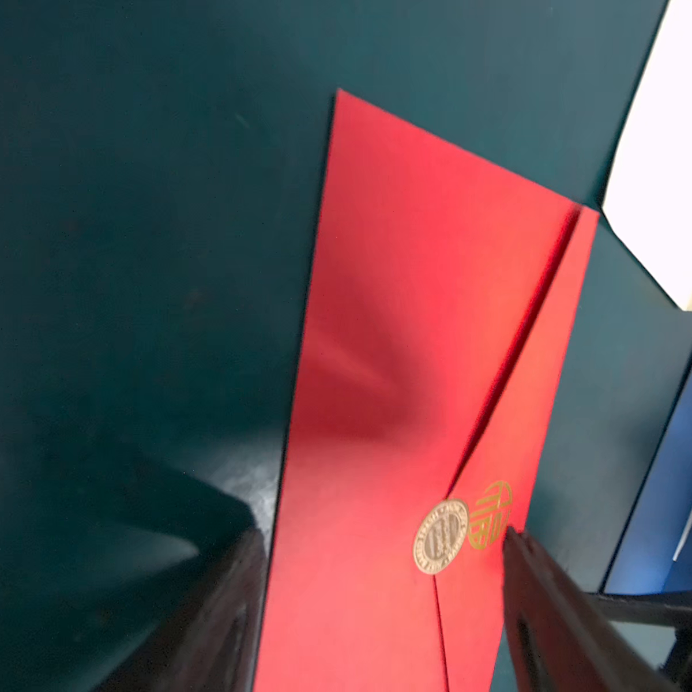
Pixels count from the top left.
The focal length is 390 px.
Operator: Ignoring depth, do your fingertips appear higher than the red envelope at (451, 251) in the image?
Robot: no
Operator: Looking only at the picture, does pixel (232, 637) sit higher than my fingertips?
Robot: no
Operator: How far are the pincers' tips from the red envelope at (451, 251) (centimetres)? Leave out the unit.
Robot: 7.7
